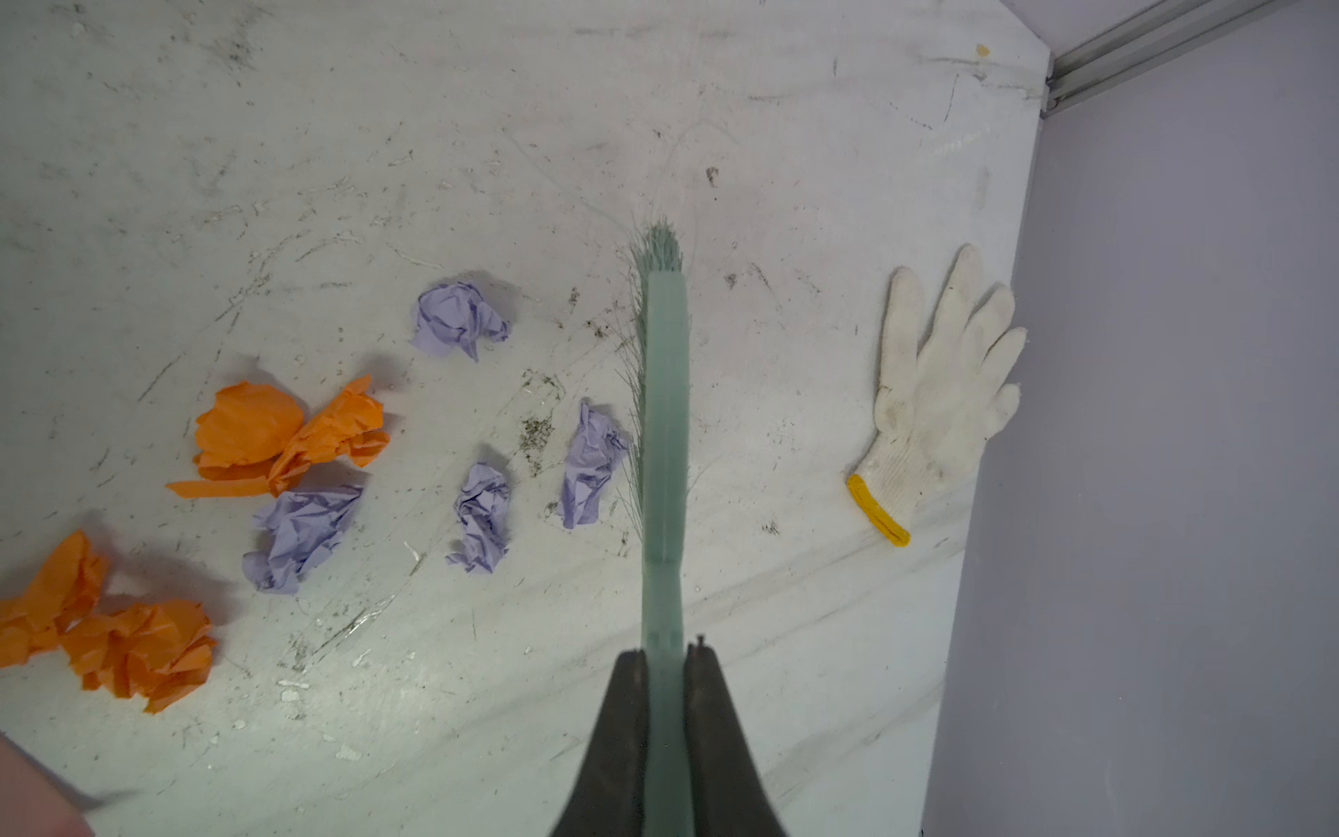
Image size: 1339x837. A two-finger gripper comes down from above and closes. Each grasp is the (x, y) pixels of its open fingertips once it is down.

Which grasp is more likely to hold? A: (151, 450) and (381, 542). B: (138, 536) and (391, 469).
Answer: A

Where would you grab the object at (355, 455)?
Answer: [[174, 515], [408, 408]]

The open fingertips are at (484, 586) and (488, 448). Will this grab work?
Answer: Yes

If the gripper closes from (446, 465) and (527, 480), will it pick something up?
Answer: Yes

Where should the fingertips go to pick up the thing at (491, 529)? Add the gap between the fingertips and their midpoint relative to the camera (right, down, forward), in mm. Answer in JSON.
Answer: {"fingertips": [[434, 520], [525, 520]], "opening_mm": 41, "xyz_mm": [-85, 51, 222]}

